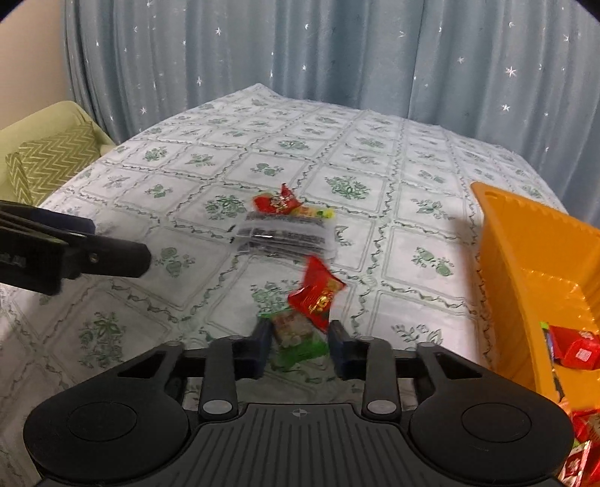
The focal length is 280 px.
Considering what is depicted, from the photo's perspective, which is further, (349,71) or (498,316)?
(349,71)

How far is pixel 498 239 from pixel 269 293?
0.162 m

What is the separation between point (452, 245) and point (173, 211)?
283 millimetres

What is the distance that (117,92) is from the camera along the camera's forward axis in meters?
0.905

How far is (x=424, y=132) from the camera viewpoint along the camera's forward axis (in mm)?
518

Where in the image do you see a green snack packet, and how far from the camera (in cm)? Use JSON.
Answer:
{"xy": [296, 337], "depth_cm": 13.4}

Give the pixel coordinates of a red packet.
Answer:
[317,294]

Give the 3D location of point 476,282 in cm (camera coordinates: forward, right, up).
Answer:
(20.9, 15.4, -2.0)

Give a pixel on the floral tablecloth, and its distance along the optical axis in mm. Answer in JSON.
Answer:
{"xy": [375, 180], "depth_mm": 326}

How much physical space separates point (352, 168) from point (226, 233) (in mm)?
193

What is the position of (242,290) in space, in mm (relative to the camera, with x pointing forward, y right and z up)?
(199, -41, -22)

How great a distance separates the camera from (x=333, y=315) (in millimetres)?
185

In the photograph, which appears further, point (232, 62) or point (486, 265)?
point (232, 62)

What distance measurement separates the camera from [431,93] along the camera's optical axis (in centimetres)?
57.3

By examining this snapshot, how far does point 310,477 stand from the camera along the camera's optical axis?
3.8cm

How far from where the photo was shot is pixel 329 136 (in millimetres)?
435

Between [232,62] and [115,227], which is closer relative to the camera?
[115,227]

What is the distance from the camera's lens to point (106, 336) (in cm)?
15.9

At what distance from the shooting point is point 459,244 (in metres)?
0.244

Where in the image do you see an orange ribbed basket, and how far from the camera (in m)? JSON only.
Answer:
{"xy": [525, 255], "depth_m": 0.214}

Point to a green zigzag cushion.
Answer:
(49,160)

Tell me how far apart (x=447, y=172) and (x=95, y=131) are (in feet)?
4.325
